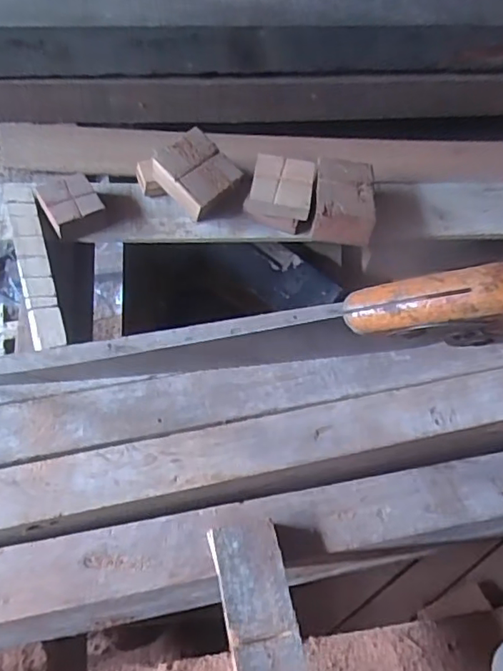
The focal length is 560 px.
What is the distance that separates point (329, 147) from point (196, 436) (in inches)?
27.52

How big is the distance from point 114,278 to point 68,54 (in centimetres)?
40.8

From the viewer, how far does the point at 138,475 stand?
464mm

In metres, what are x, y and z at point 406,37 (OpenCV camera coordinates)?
(0.257, -0.494, 0.921)

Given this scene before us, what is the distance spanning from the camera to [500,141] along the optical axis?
3.498ft

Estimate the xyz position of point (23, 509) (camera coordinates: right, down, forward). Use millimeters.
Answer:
(-177, 134, 440)

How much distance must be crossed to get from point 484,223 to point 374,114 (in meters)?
0.288

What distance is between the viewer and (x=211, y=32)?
33.58 inches

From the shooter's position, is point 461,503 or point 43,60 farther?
point 43,60

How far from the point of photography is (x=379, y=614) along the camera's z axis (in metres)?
0.762

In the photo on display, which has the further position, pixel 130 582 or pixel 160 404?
pixel 160 404

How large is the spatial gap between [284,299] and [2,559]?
0.656 meters

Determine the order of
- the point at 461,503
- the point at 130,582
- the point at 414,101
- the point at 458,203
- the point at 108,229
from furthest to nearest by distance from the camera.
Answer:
1. the point at 414,101
2. the point at 458,203
3. the point at 108,229
4. the point at 461,503
5. the point at 130,582

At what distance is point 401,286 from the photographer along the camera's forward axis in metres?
0.253

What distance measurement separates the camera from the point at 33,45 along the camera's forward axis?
82.6 cm

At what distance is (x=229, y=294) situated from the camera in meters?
0.979

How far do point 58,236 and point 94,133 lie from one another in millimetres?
258

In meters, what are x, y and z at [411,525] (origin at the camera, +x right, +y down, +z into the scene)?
(0.128, 0.152, 0.462)

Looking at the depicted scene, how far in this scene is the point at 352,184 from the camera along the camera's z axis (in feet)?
2.663

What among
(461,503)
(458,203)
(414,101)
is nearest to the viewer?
(461,503)

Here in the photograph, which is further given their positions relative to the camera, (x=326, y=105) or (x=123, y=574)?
(x=326, y=105)

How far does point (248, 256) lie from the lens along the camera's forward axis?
96.0cm

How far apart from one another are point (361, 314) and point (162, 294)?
0.726m
